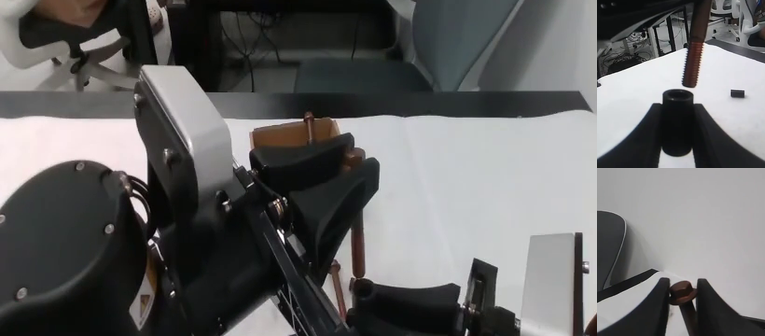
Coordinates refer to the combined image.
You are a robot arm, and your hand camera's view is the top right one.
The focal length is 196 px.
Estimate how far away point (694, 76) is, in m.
0.112
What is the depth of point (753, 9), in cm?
164.4
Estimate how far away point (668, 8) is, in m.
0.109
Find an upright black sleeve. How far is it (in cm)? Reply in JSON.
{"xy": [676, 130], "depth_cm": 10.3}
